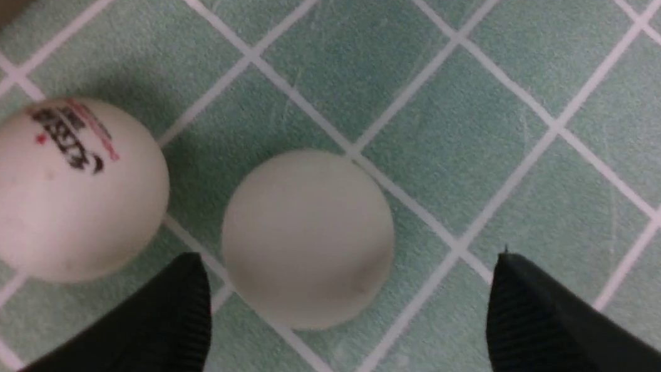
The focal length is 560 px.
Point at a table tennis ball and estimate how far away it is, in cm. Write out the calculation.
Location: (71, 178)
Edge pixels: (69, 98), (69, 282)
Size in the image = 282 − 98 = 184 px
Actual size ≈ 3.9 cm
Depth = focal length × actual size ÷ size in the image = 560 × 3.9 ÷ 184 = 11.9 cm
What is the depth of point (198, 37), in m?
0.160
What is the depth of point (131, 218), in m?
0.120
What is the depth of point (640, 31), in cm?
18.5
